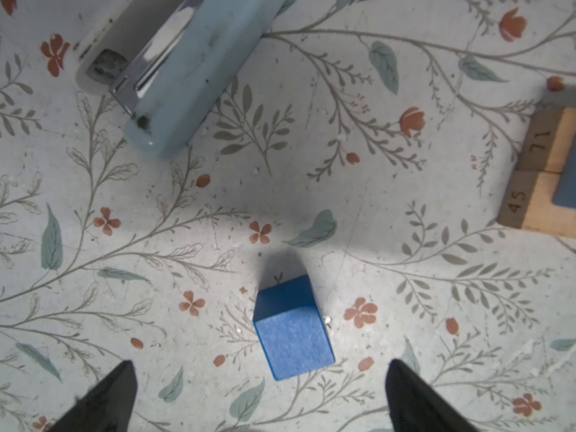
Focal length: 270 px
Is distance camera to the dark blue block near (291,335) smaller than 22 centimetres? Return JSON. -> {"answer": true}
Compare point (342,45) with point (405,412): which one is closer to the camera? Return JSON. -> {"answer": "point (405,412)"}
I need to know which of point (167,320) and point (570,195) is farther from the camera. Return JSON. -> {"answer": "point (167,320)"}
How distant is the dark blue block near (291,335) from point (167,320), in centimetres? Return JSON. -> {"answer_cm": 7.6}
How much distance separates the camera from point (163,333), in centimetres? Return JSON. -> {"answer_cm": 15.1}
